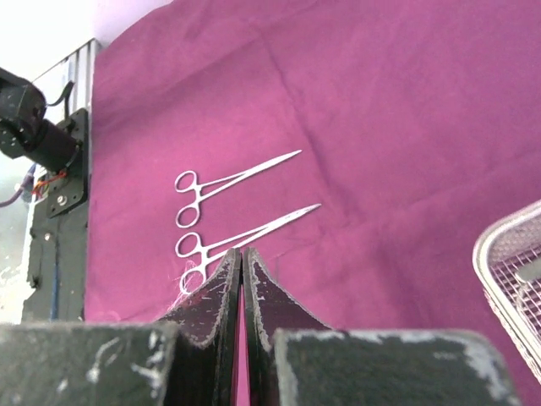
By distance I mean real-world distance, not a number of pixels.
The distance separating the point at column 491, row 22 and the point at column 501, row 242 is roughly 9.9 inches.
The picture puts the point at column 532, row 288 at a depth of 9.8 inches.
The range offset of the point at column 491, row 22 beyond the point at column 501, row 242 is 5.5 inches.
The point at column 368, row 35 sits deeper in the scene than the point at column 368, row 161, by 2.7 inches.
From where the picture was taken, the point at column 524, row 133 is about 11.8 inches away.
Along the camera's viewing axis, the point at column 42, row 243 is 19.1 inches out.
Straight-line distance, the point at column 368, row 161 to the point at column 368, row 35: 6.5 inches.
